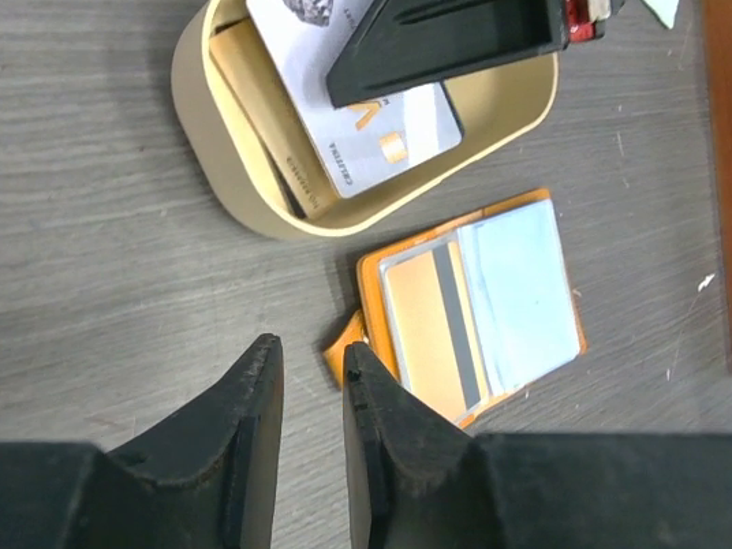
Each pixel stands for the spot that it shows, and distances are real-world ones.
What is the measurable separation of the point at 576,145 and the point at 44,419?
33.5 centimetres

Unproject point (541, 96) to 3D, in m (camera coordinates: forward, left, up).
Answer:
(0.296, -0.085, 0.087)

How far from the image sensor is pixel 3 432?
0.613 ft

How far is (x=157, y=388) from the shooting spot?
0.219m

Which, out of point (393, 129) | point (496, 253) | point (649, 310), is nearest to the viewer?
point (393, 129)

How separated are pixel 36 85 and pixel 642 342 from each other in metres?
0.398

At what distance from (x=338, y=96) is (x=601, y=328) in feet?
0.859

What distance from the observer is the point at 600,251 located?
1.302ft

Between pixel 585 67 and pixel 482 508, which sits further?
pixel 585 67

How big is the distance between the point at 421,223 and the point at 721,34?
343 millimetres

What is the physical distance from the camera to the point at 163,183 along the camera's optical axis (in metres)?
0.223

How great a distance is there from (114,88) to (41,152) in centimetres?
3.6

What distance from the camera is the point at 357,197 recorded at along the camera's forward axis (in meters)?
0.256

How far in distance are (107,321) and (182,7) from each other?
12.7cm

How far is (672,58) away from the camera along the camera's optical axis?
1.503 feet

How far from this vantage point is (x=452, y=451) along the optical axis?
0.249ft

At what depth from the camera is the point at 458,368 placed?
299 millimetres

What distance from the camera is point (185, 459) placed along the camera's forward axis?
70 mm

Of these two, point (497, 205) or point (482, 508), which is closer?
point (482, 508)

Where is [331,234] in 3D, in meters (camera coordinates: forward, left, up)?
(0.217, 0.013, 0.015)

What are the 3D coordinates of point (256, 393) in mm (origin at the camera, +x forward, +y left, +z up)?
(100, 19, -21)

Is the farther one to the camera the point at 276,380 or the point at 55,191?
the point at 55,191

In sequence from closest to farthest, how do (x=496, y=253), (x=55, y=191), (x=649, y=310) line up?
1. (x=55, y=191)
2. (x=496, y=253)
3. (x=649, y=310)
